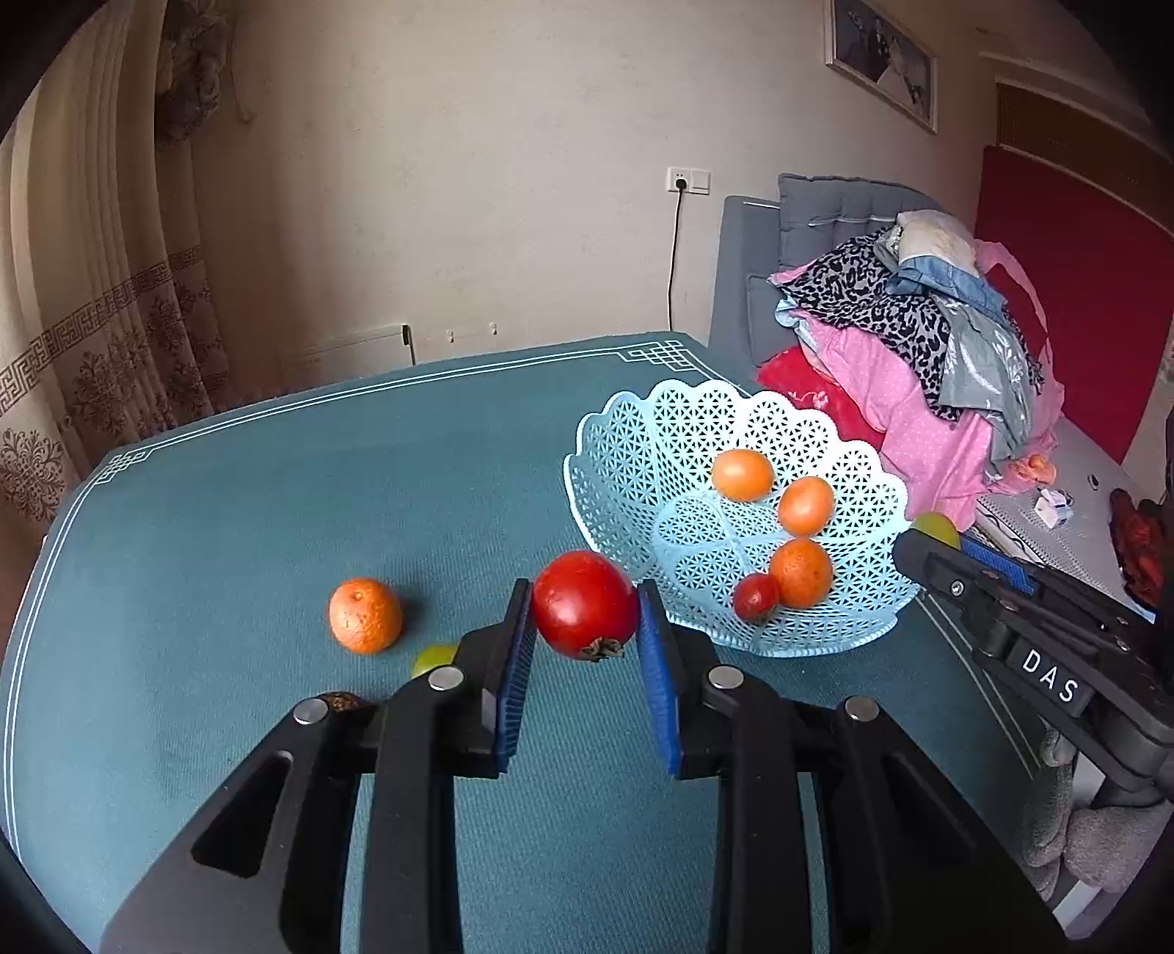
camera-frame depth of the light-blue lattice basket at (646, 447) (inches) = 12.1
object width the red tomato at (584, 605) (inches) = 1.1
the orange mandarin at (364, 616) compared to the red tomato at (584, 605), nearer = red tomato
